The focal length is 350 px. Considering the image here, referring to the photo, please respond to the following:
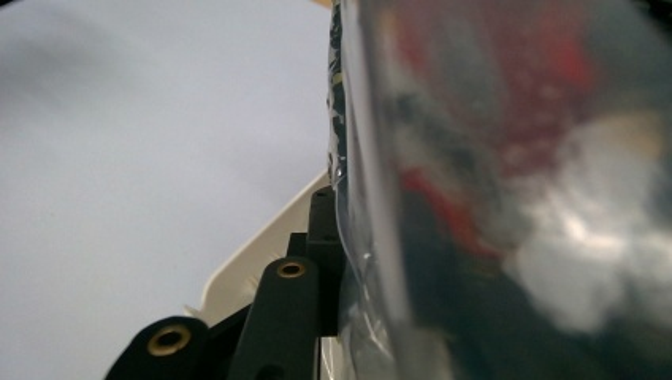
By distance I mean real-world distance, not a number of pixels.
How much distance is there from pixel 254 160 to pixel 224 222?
0.072 meters

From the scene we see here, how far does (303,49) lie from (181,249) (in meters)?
0.290

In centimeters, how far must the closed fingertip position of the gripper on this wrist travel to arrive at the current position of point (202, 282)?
21.9

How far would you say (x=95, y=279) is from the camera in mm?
285

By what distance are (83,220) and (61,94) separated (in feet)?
0.608

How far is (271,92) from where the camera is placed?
401 mm

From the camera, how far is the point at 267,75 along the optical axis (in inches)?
16.44

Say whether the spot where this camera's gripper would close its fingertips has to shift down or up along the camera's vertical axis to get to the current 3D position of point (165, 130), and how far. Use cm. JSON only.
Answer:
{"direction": "up", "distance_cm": 7.0}

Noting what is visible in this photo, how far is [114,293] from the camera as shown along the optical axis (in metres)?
0.279

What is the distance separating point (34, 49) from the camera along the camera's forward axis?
446 mm

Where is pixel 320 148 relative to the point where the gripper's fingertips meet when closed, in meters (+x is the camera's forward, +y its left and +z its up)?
(0.242, 0.023, 0.050)

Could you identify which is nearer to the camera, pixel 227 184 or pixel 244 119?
pixel 227 184

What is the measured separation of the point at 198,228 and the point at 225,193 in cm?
4.1

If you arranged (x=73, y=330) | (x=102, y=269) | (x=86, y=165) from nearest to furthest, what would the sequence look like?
(x=73, y=330)
(x=102, y=269)
(x=86, y=165)

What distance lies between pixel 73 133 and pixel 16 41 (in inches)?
8.51

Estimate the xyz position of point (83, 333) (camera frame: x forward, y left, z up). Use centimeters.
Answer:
(26.0, 19.2, -10.9)

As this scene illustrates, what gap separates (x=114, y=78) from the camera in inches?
16.17

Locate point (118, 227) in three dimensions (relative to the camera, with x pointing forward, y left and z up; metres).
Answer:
(0.311, 0.197, -0.034)

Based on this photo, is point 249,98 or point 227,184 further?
point 249,98

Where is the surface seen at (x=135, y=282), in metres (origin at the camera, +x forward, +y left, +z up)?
(0.284, 0.165, -0.077)

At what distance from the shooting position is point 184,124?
1.227ft

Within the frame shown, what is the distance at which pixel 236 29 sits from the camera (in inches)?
18.48

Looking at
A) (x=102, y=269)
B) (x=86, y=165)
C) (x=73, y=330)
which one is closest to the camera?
(x=73, y=330)

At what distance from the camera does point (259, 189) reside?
331 millimetres

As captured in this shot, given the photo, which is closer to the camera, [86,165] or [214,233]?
[214,233]

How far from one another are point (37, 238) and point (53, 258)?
30mm
